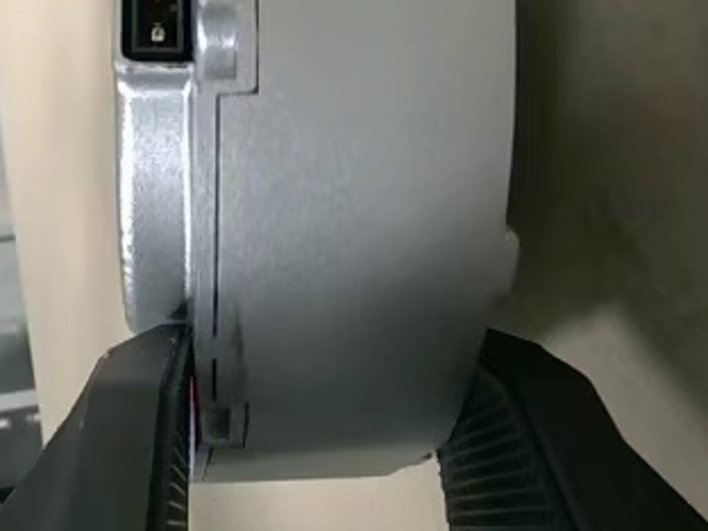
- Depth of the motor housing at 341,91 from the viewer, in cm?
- approx. 7.4 cm
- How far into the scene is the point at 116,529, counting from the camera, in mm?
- approx. 61 mm
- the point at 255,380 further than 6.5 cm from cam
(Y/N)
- Y
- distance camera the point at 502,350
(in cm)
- approx. 8.3 cm
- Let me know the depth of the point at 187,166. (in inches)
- approx. 2.9 in
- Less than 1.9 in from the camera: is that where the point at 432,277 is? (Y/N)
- N
